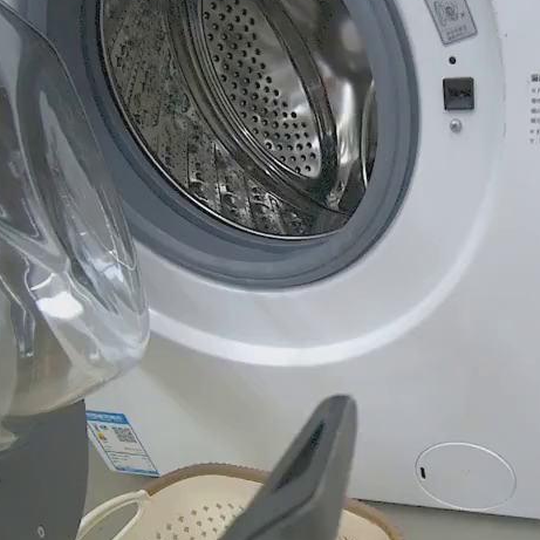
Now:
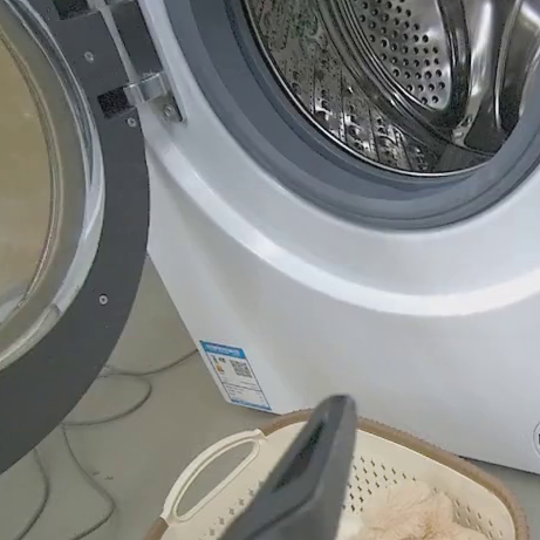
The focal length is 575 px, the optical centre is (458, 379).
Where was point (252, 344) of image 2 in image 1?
[135, 409]
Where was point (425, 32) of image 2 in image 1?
[293, 109]
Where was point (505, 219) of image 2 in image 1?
[365, 274]
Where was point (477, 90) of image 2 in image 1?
[346, 159]
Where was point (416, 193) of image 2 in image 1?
[288, 255]
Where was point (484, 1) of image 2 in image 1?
[344, 83]
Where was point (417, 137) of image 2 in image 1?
[293, 203]
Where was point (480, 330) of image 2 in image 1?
[355, 375]
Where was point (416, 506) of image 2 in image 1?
out of view
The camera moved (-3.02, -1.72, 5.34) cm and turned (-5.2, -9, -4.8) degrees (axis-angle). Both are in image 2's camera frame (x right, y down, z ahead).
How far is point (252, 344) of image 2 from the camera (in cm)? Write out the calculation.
Match in image 1: (135, 409)
Lens distortion: small
With the camera's turn undone = (135, 409) rotated by (5.2, 9, 4.8) degrees = (245, 335)
Shift in y = 335 − 344 = -9 px, too small to triangulate
Depth by eye ≈ 67.7 cm
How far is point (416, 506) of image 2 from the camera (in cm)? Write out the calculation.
Match in image 1: out of view, so can't triangulate
Depth by eye ≈ 49.5 cm
